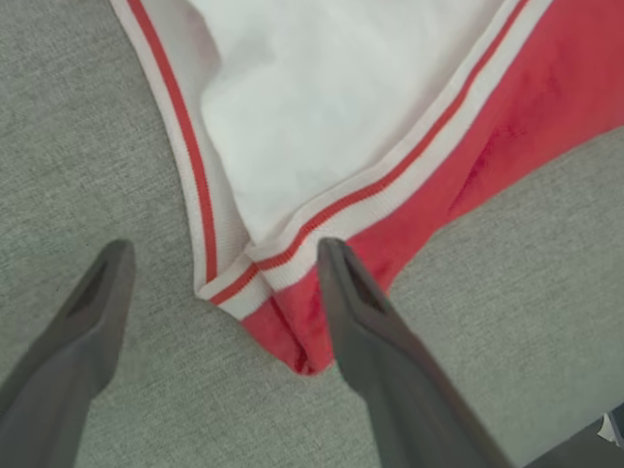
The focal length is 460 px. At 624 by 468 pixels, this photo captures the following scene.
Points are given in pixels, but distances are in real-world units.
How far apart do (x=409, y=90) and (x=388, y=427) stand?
0.107m

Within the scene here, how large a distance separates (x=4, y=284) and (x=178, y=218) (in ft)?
0.192

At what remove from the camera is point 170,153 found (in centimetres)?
13.8

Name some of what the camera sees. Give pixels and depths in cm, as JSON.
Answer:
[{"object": "garment", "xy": [360, 40], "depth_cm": 14.1}]

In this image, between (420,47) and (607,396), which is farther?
(607,396)

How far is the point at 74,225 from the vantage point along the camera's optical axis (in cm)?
13.1

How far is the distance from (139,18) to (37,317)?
0.099m

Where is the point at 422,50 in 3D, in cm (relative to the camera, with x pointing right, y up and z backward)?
(3.4, 5.7, -15.1)

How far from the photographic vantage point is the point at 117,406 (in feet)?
0.482

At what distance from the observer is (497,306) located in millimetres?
193

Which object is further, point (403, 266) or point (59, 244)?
point (403, 266)

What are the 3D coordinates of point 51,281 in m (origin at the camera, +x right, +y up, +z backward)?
(-0.081, -0.015, -0.131)

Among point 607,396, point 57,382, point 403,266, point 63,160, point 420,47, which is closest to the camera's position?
point 57,382

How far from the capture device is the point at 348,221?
0.476 ft

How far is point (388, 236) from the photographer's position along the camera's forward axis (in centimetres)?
15.4

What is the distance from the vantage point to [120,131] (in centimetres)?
13.1

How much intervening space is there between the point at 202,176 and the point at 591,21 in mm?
141

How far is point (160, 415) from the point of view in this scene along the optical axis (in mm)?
153
